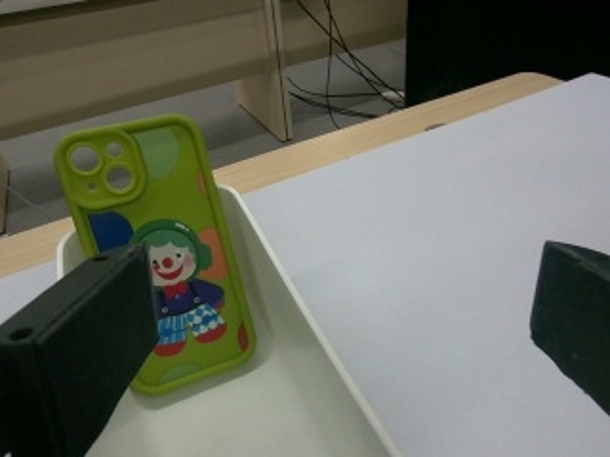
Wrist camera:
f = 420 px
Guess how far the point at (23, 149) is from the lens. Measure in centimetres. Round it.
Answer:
206 centimetres
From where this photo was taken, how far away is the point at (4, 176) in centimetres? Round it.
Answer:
175 centimetres
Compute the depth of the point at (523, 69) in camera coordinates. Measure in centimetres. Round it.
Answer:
126 centimetres
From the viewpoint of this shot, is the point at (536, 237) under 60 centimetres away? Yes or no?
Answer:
yes
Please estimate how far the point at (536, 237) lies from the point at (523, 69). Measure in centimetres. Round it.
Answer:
117 centimetres
